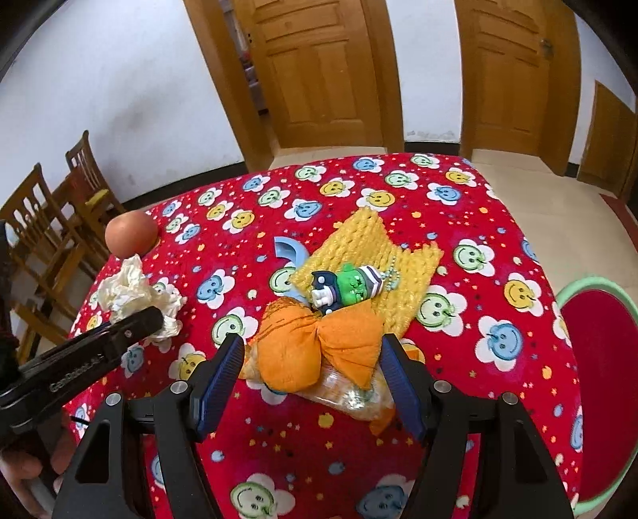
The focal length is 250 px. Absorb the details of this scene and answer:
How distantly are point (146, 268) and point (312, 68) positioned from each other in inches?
60.03

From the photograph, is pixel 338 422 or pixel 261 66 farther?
pixel 261 66

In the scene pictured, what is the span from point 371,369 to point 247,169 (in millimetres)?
1614

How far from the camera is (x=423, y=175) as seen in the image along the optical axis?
244 millimetres

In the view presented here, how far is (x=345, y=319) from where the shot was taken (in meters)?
0.121

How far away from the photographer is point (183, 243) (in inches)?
10.02

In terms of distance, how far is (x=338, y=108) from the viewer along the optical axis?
1.296 m

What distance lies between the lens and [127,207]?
1.796 m

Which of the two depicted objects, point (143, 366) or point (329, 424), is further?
point (143, 366)

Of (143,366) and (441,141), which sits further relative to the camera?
(441,141)

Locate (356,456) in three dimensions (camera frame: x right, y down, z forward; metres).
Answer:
(0.023, 0.098, 0.104)

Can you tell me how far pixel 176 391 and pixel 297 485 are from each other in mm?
90

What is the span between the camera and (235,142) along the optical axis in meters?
1.315

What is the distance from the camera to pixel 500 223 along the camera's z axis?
0.584 ft

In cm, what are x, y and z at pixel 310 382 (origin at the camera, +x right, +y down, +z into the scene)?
(-0.1, 5.0, 10.5)

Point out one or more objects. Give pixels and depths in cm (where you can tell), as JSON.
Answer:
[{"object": "red basin", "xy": [594, 359]}, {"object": "yellow knitted mat", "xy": [367, 248], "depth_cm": 15.7}]

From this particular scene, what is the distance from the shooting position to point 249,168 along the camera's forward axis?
1469 millimetres

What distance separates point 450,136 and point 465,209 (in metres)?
1.317
